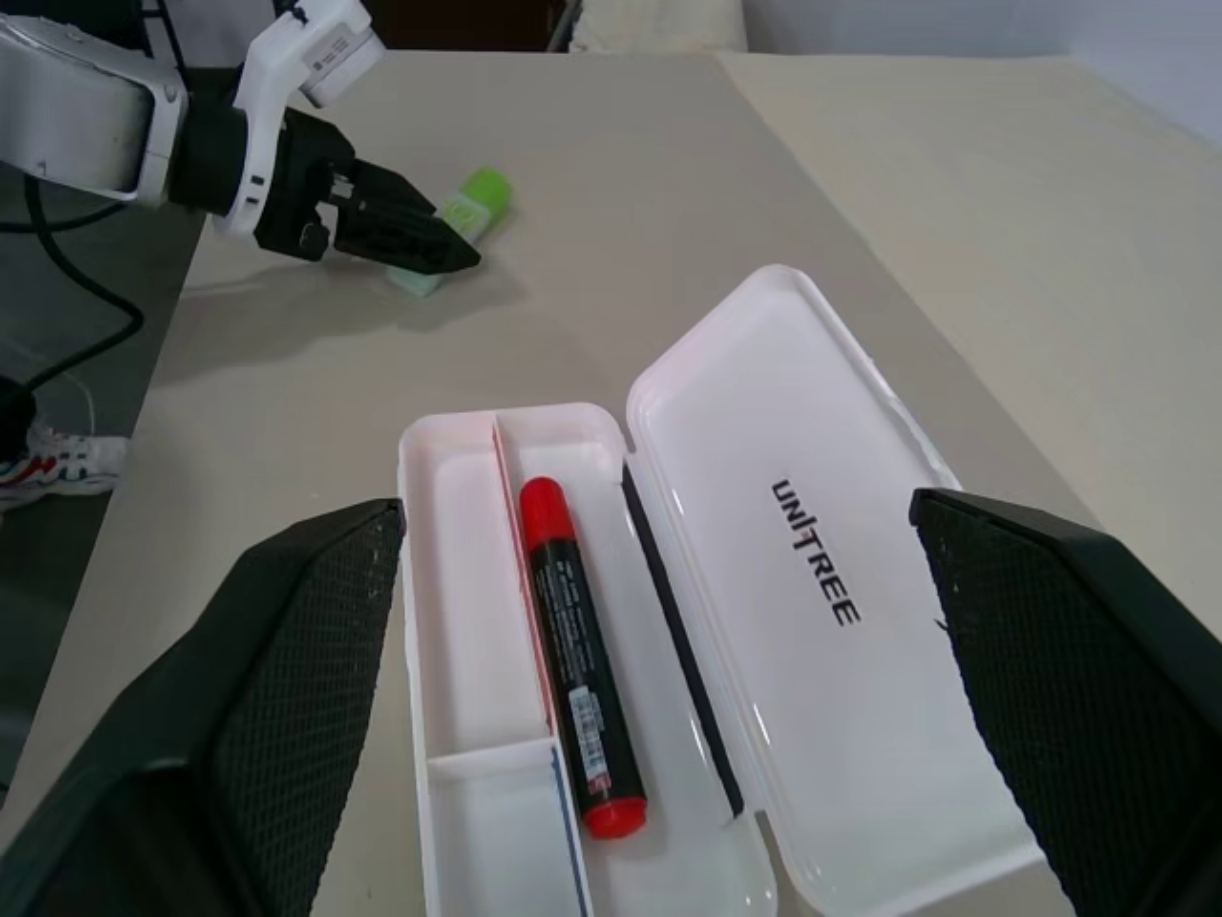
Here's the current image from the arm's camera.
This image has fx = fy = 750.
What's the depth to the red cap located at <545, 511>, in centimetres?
27.1cm
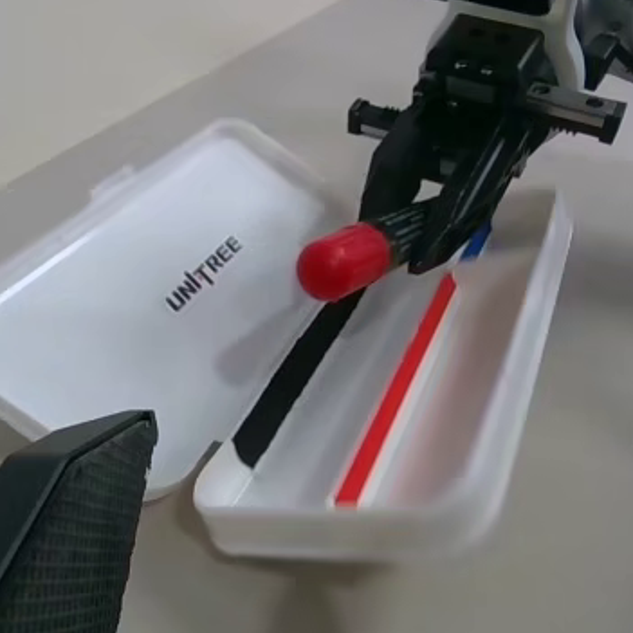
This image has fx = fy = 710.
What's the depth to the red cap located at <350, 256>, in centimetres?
20.1cm
